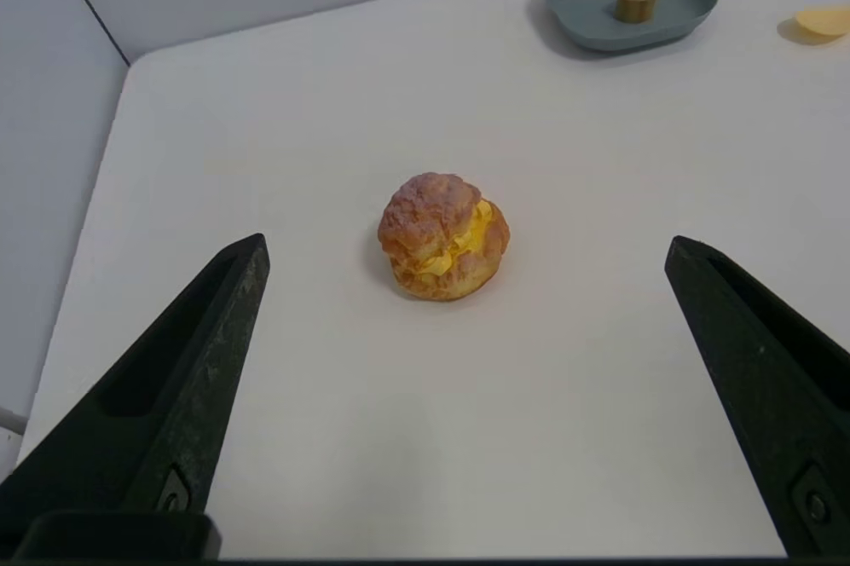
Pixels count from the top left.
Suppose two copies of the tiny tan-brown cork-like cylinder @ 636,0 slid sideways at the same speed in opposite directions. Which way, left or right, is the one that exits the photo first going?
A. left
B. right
B. right

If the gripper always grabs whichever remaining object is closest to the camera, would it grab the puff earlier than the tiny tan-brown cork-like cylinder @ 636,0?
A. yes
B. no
A. yes

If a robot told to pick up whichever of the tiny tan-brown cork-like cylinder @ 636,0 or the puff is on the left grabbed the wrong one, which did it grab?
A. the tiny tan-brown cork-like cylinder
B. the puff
A. the tiny tan-brown cork-like cylinder

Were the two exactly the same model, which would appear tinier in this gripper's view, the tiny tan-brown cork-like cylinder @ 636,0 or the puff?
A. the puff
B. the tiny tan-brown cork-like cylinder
B. the tiny tan-brown cork-like cylinder

